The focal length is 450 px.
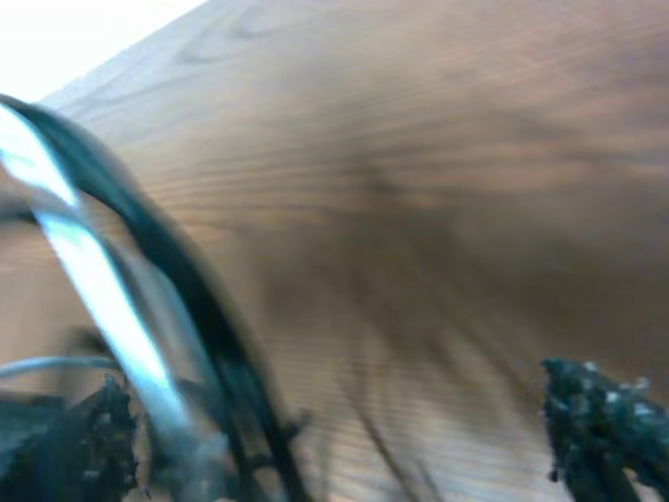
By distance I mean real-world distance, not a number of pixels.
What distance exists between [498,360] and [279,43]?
1.141ft

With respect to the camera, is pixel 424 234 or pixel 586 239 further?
pixel 424 234

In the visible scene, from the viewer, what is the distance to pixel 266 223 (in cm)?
33.7

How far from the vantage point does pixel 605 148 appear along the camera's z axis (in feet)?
0.737

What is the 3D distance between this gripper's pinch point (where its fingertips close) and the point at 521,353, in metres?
0.146

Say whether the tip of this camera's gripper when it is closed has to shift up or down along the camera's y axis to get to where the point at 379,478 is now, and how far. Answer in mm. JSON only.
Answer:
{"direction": "down", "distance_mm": 78}

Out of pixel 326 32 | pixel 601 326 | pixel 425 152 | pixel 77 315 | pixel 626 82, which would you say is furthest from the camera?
pixel 77 315

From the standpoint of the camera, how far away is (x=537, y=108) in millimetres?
253

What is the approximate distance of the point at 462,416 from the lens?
214 mm

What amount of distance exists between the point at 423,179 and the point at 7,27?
726 millimetres

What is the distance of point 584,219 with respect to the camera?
21.8 cm

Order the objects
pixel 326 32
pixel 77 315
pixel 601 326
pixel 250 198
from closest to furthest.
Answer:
pixel 601 326
pixel 250 198
pixel 326 32
pixel 77 315

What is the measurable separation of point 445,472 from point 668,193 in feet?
0.528

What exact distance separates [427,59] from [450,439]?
24.4 cm

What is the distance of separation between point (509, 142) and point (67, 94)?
715 mm

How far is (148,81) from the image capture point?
1.808 ft

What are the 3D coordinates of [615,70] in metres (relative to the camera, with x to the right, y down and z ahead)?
(0.147, -0.095, 0.238)

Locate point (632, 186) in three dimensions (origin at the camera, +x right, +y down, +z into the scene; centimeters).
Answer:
(13.9, -3.0, 21.2)

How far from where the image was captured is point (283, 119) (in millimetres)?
375

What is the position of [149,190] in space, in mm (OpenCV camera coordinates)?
(-185, -61, 449)

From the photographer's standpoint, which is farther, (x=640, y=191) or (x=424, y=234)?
(x=424, y=234)

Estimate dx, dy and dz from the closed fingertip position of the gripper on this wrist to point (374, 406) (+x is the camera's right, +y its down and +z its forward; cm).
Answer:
(2.3, 4.7, 14.4)

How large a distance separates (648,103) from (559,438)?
21.2 cm

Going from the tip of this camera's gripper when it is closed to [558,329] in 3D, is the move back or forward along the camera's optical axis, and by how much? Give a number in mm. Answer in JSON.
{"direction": "forward", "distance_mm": 111}

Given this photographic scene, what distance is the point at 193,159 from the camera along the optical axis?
427 millimetres

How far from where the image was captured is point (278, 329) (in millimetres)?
293

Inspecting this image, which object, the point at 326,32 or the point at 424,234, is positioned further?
the point at 326,32
